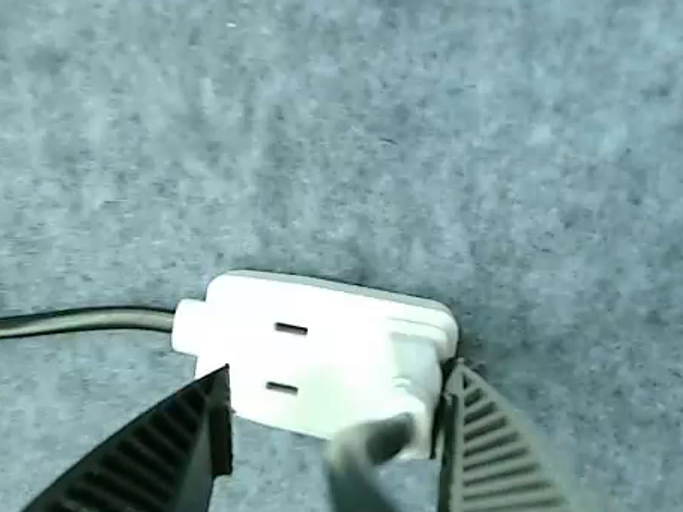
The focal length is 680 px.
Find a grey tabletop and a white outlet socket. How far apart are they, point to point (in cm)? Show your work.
Grey tabletop: pixel (467, 111), depth ≈ 13.2 cm
White outlet socket: pixel (317, 352), depth ≈ 13.8 cm
Offset in the image plane ≈ 5.5 cm
Depth offset = 13.8 - 13.2 = 0.6 cm
Straight-line distance = √(offset in the image plane² + depth offset²) = √(5.5² + 0.6²) = 5.5 cm
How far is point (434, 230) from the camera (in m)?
0.141
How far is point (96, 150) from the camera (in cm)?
14.5
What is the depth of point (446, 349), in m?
0.138
